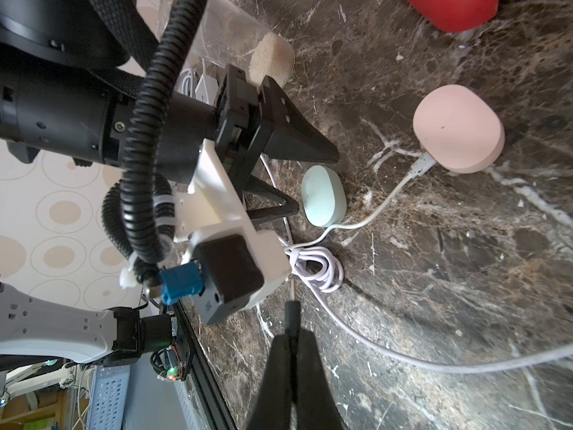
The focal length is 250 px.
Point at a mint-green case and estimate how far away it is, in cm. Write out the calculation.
Pixel: (324, 196)
Opposite edges: (302, 201), (344, 190)
Span in pixels = √((344 - 302)² + (201 - 190)²) = 43 px
Real span ≈ 4.4 cm
Depth = focal length × real span / span in pixels = 250 × 4.4 / 43 = 25.6 cm
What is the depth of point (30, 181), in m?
0.57
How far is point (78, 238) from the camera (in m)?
0.66
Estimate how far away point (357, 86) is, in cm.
26.0
